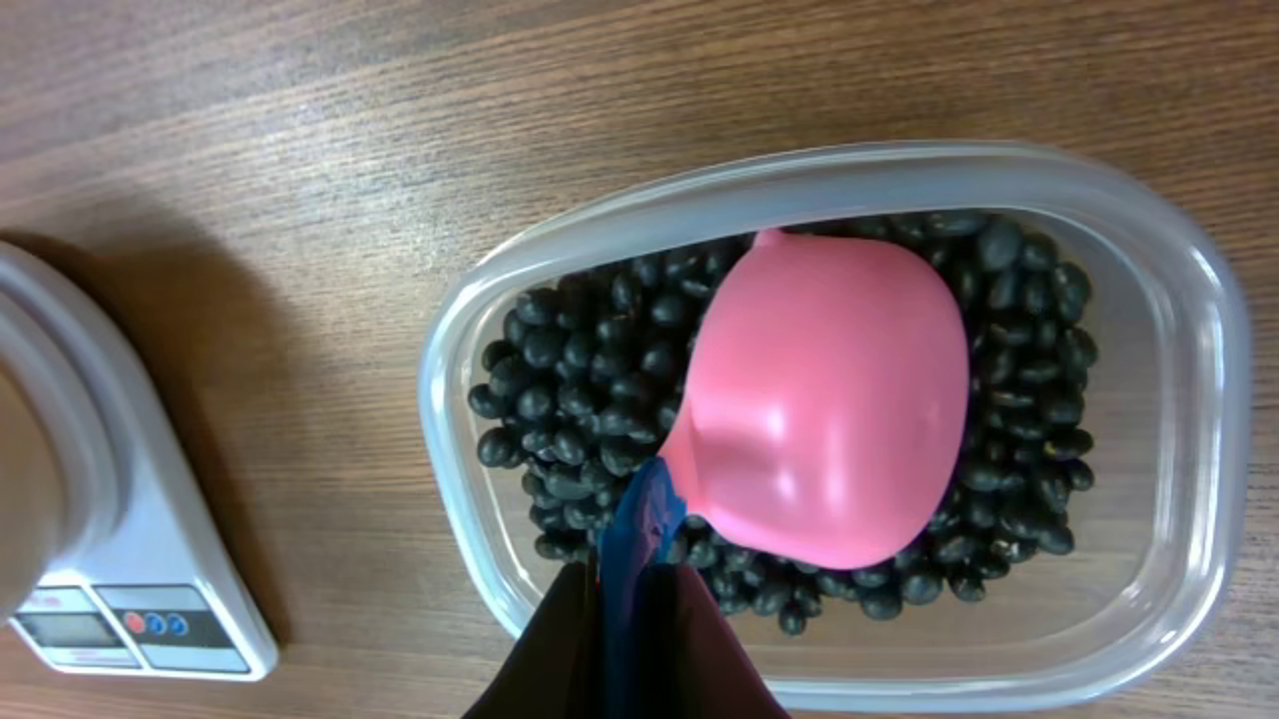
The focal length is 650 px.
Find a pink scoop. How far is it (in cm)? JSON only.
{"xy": [832, 400], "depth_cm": 12.0}
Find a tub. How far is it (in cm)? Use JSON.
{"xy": [1180, 400], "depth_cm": 11.4}
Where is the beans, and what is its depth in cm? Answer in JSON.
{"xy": [580, 400], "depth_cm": 14.7}
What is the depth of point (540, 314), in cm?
14.4
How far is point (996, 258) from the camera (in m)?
0.14
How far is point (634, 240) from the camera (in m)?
0.13
